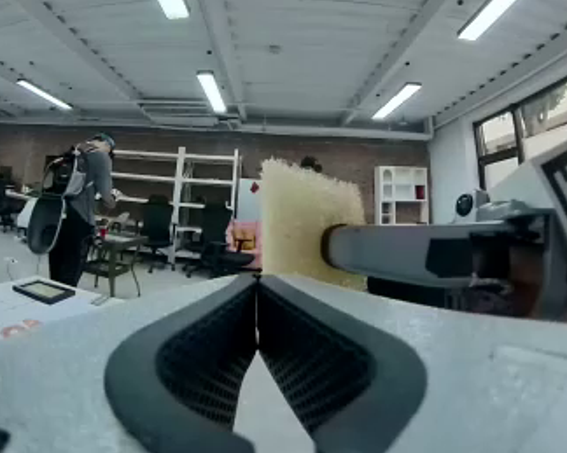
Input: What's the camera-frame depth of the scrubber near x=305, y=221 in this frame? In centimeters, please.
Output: 15.3 cm
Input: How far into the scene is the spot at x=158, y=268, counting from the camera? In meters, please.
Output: 3.773 m
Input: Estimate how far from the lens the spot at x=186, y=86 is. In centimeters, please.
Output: 350.7 cm
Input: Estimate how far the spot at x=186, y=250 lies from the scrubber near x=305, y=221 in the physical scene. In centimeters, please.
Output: 421.6 cm
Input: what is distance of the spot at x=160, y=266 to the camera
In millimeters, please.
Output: 3872 mm
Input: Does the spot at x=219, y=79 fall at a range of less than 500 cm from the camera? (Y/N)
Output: Y
